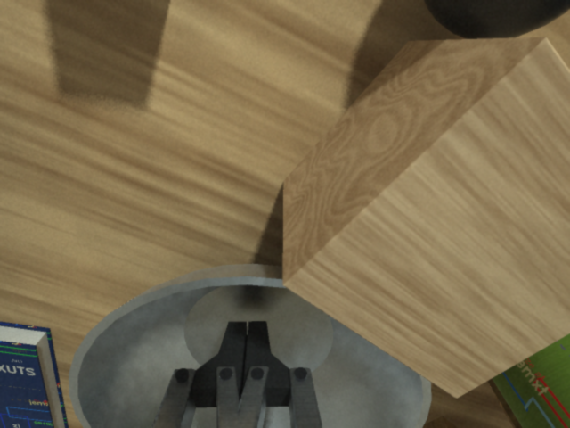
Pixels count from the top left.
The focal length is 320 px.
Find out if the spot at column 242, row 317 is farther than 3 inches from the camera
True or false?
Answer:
true
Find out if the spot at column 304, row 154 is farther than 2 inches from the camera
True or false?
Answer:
true
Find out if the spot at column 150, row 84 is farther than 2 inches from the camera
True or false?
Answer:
true
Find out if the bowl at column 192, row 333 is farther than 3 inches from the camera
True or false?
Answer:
true
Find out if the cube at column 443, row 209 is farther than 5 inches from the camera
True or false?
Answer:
false
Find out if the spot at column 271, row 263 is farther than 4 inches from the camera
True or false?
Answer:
true
